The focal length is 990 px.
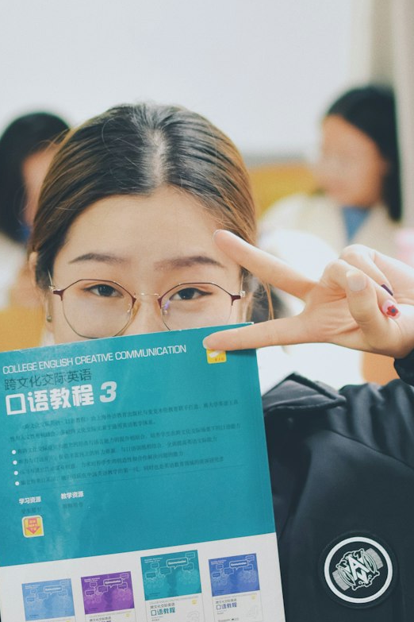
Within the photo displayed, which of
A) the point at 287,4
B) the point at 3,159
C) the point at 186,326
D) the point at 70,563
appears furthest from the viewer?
the point at 287,4

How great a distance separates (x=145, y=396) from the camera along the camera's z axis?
2.66ft

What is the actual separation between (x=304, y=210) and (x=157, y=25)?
9.68 ft

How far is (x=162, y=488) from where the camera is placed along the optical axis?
81 cm

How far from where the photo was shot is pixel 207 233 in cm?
100

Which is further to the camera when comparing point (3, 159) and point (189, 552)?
point (3, 159)

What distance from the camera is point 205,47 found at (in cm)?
617

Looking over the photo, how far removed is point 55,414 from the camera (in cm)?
80

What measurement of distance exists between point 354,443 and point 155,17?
5.58m

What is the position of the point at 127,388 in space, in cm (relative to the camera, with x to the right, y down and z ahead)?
(-7, 6, 81)

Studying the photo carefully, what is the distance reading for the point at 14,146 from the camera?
3455mm

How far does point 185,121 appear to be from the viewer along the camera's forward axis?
3.58 feet

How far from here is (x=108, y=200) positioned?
1004mm

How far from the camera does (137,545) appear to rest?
810 millimetres

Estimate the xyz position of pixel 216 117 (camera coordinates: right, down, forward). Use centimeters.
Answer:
(6, -118, 609)

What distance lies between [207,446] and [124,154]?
352 millimetres

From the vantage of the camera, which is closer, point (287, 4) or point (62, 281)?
point (62, 281)

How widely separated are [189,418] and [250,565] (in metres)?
0.13

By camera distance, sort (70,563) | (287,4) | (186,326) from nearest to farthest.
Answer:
(70,563), (186,326), (287,4)

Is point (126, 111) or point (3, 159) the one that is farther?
point (3, 159)

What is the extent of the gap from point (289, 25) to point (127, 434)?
18.6ft

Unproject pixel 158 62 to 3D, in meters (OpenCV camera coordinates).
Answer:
(-0.30, -1.54, 6.18)

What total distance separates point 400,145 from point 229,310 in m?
2.49
